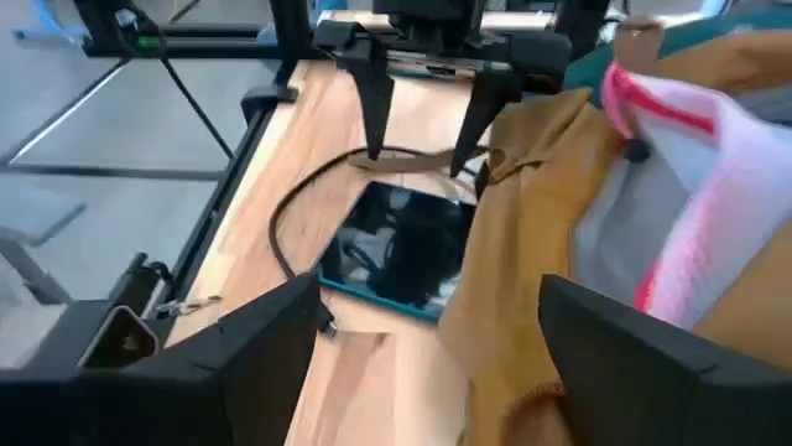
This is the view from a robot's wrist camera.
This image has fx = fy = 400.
- What is the projected distance from the fingertips to the tablet along the approach direction? Reply in plain English.
- 17.4 cm along the approach axis.
- Work out how far left or right the tablet is from the claw. Reply in plain English.
- Something like 0.6 cm left.
